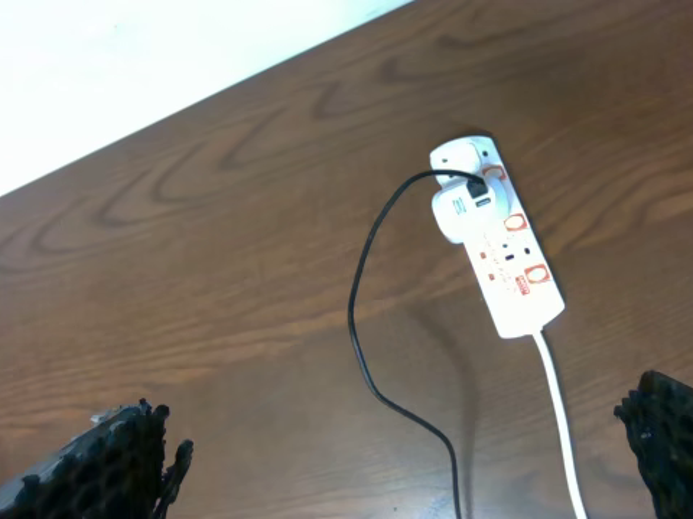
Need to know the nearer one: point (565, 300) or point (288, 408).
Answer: Point (565, 300)
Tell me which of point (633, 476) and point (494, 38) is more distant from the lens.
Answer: Point (494, 38)
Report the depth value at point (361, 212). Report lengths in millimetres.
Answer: 525 mm
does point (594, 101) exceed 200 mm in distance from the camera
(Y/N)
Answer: Y
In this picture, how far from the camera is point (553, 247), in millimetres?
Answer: 450 mm
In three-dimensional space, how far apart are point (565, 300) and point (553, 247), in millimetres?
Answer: 54 mm
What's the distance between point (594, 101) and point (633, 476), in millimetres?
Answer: 361 mm
